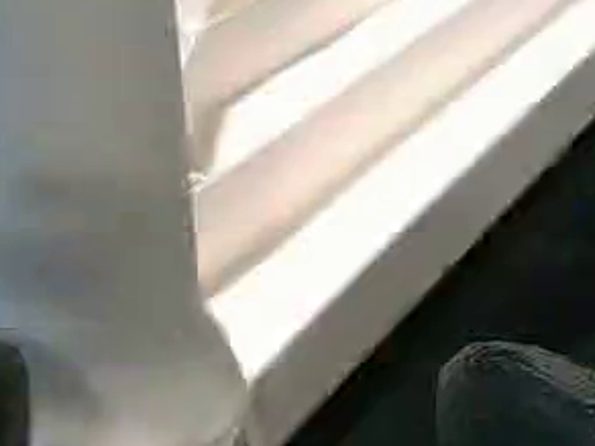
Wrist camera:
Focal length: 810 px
- Depth of the upright leg at (x=41, y=176) from the viewer? Answer in meters. Just the number.
= 0.106
- what depth is the spot at (x=549, y=290) at
Answer in meters. Just the number.
= 0.248
- how far is it the spot at (x=33, y=306) to the upright leg at (x=41, y=176)
Answer in meters. Just the number.
= 0.023
- If you measured from the camera, would the spot at (x=410, y=328) or the spot at (x=33, y=68) be closer?
= spot at (x=33, y=68)
- As seen in the photo, which lies farther from the camera: the spot at (x=35, y=145) or the spot at (x=494, y=265)?
= spot at (x=494, y=265)
- Check whether the distance from the camera to the spot at (x=33, y=306) is below 0.05 meters. True or false?
= False.
- Measure the spot at (x=35, y=145) to the spot at (x=410, y=328), straight line. Answer in meters. Just the number.
= 0.155
- Where along the depth axis is the spot at (x=23, y=265), counting from the camera? Answer in meters. Just the number.
= 0.113
